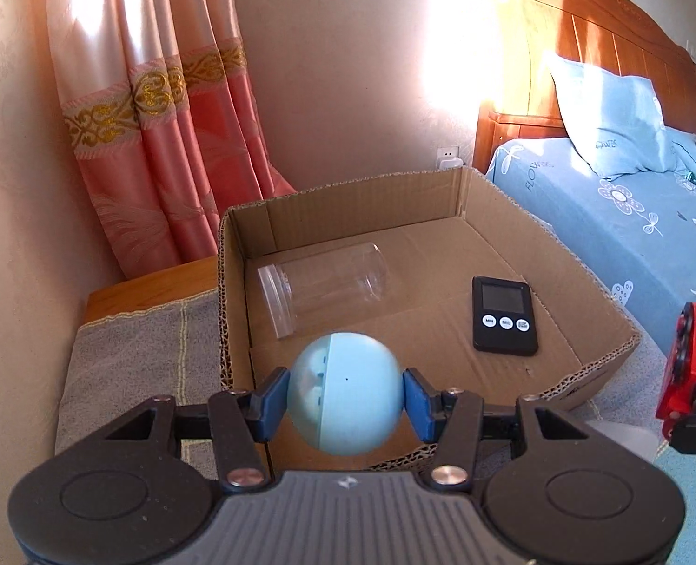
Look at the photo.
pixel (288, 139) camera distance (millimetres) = 911
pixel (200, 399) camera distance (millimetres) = 233
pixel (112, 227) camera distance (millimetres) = 381
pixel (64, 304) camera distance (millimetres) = 285
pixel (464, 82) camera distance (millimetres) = 939
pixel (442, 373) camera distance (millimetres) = 228
